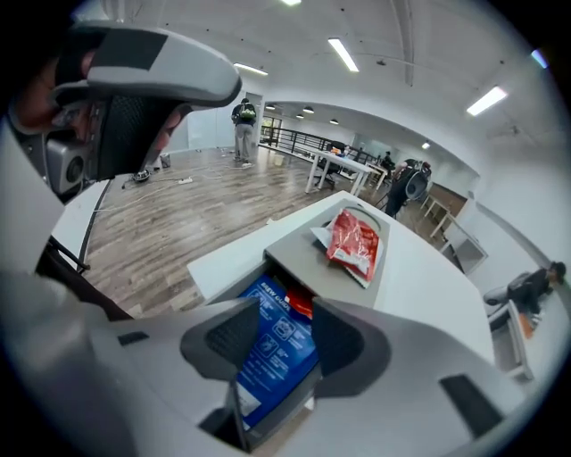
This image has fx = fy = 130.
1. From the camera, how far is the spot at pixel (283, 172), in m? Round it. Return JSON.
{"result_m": 2.94}
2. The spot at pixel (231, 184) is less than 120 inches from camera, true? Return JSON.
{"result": true}
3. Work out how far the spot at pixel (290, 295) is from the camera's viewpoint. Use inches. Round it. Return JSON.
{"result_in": 5}
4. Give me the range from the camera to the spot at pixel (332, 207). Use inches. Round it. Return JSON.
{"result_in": 9}
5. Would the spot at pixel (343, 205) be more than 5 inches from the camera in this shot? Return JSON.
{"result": true}
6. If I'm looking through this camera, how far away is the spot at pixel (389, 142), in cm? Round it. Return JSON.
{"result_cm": 377}
